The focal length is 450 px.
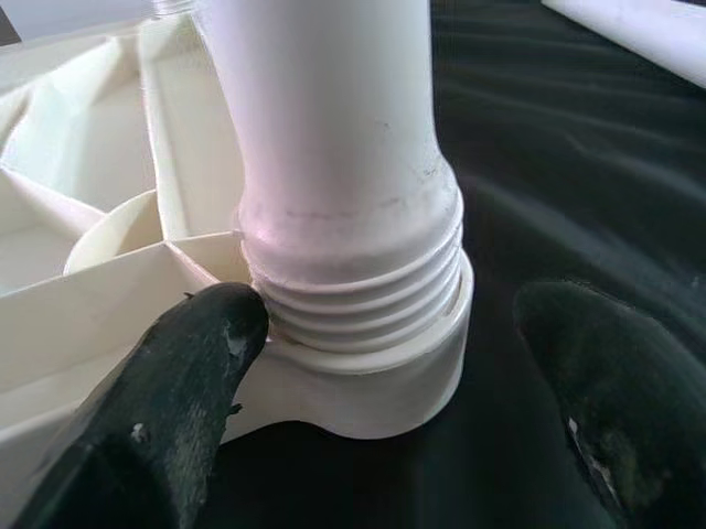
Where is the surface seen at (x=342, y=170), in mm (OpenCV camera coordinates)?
(-2, -15, 72)

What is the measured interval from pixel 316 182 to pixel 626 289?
0.418ft

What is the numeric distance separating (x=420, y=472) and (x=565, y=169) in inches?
6.58

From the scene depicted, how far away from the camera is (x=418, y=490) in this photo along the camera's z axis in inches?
4.12

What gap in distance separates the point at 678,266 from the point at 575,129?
0.384 feet

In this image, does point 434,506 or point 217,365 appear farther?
point 434,506

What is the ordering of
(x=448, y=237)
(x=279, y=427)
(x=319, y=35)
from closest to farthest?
(x=319, y=35) < (x=448, y=237) < (x=279, y=427)

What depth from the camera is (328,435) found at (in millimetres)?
114

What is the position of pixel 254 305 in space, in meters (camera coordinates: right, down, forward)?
(-0.019, 0.009, 0.087)

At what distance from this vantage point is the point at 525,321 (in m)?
0.09

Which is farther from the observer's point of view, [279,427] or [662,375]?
[279,427]

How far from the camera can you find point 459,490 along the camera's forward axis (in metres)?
0.10

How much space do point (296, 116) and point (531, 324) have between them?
60mm

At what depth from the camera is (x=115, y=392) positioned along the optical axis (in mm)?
61

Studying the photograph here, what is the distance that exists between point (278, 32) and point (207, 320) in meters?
0.05

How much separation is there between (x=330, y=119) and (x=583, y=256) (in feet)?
0.44

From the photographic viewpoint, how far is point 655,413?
0.204 ft

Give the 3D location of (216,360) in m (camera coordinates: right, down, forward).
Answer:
(-0.022, 0.016, 0.073)

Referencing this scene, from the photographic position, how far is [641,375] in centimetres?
6.5

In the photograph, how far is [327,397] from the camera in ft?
0.34

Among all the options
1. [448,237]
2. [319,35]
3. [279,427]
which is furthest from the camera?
[279,427]

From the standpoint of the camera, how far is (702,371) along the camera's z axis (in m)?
0.06

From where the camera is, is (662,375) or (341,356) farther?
(341,356)
